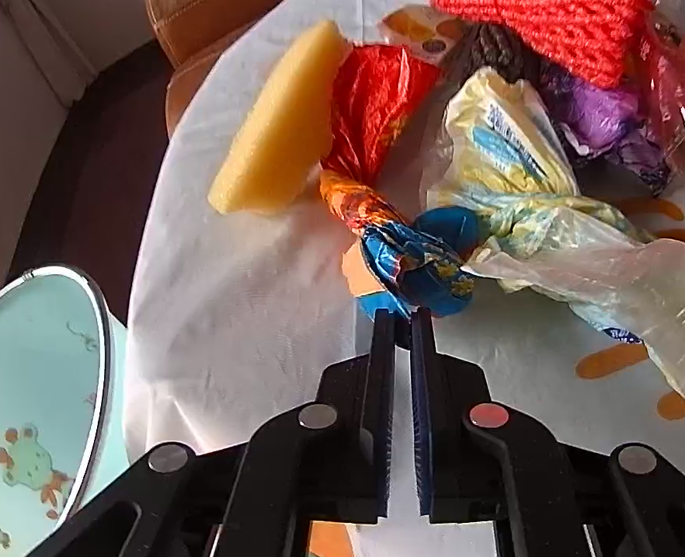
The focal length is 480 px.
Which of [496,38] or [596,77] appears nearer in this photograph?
[596,77]

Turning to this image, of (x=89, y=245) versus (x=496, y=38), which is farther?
(x=89, y=245)

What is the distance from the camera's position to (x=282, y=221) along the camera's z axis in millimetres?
202

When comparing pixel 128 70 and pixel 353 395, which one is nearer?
pixel 353 395

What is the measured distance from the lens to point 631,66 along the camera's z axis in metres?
0.12

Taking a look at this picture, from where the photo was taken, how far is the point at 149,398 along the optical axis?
15.5cm

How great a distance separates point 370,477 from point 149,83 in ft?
8.53

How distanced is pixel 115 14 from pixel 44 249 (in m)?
1.41

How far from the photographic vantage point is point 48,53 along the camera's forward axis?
1911 millimetres

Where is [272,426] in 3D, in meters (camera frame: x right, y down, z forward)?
(-0.012, 0.025, 0.078)

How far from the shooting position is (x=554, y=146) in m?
0.14

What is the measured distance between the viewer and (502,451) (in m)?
0.07

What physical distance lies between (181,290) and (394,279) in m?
0.10

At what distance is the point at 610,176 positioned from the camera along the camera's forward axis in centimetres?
16.1

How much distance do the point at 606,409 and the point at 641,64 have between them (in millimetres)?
108

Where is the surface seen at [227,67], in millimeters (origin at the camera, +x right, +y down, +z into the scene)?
(-90, -154, 328)

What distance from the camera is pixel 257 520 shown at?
0.192 ft

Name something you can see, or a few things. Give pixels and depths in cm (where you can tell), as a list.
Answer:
- mint-green bin (12, 426)
- yellow sponge (279, 130): 17.4 cm
- crumpled clear bag (672, 301)
- red net (540, 6)
- white tomato-print tablecloth (260, 317): 16.7 cm
